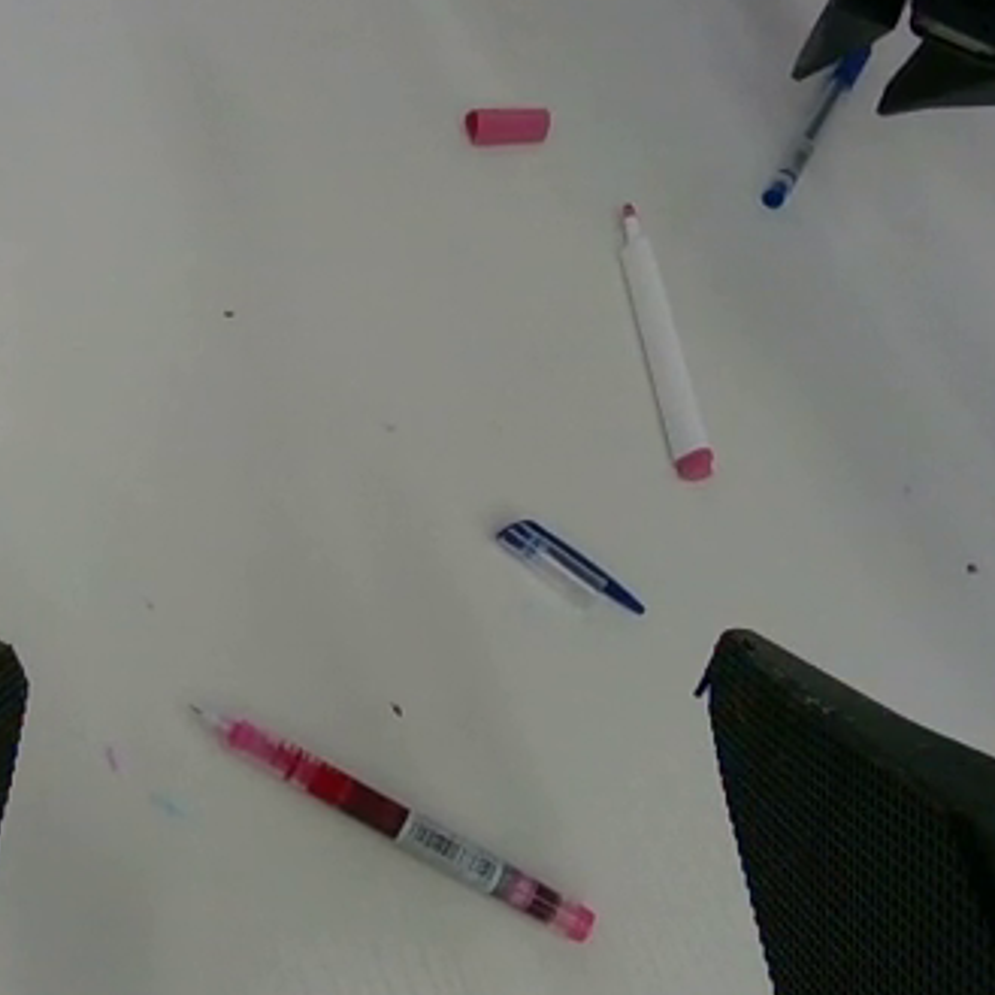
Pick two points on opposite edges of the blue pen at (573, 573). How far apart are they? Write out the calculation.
Actual size: about 4.3 cm
Opposite edges: (510, 526), (619, 607)
Size in pixels = sqrt((619 - 510)^2 + (607 - 526)^2) = 136 px
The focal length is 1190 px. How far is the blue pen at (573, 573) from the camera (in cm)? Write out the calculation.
Distance = focal length * actual size / size in pixels = 1190 * 4.3 / 136 = 37.6 cm
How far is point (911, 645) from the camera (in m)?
0.39
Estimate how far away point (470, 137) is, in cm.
43.9
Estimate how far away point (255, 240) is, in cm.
39.5
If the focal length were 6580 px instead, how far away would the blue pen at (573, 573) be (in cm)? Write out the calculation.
Distance = focal length * actual size / size in pixels = 6580 * 4.3 / 136 = 208.0 cm
